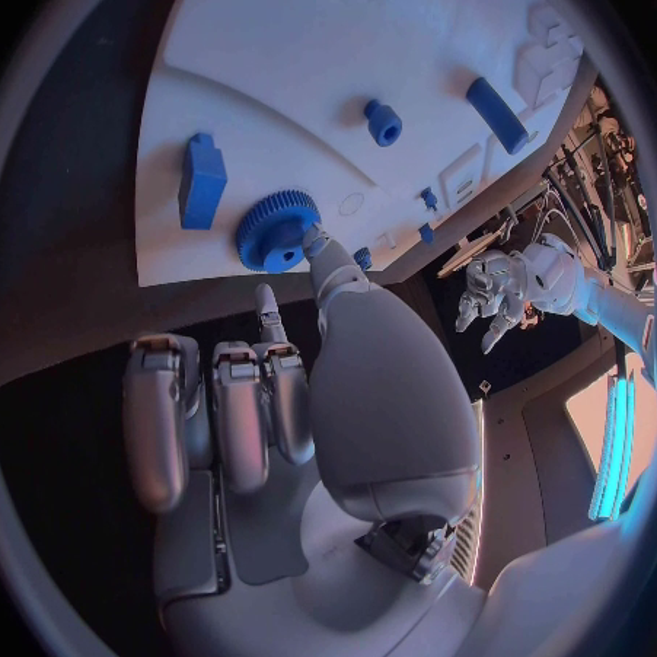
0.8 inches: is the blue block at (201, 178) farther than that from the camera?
yes

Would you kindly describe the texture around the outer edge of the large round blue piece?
Evenly spaced ridged teeth

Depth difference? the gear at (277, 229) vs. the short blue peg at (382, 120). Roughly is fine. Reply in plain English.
The additional distance from the camera to the gear at (277, 229), beyond the short blue peg at (382, 120), is 2 inches.

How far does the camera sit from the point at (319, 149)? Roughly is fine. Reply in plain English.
The point at (319, 149) has a depth from the camera of 3 inches.

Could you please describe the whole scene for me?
A robotic hand with grey fingers reaches toward a white board holding several blue parts, including a toothed wheel, a rectangular block and a cylindrical rod. A second robotic hand is visible on the right, near a glowing blue-green light. The background on that side is cluttered, and the view is curved as if through a wide-angle lens.

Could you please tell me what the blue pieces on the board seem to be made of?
They seem to be made of plastic.

